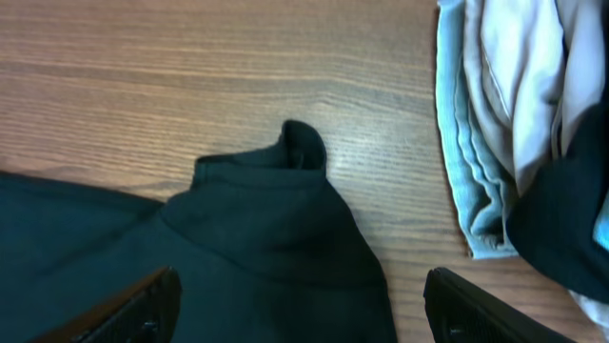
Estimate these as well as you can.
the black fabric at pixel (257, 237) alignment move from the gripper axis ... Left 3.5 cm; down 7.5 cm.
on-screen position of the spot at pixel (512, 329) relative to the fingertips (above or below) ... Below.
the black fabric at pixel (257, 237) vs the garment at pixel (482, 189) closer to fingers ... The black fabric.
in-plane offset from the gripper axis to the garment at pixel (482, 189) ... Right 12.6 cm; down 3.0 cm.
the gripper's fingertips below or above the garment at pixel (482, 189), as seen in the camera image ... Below.
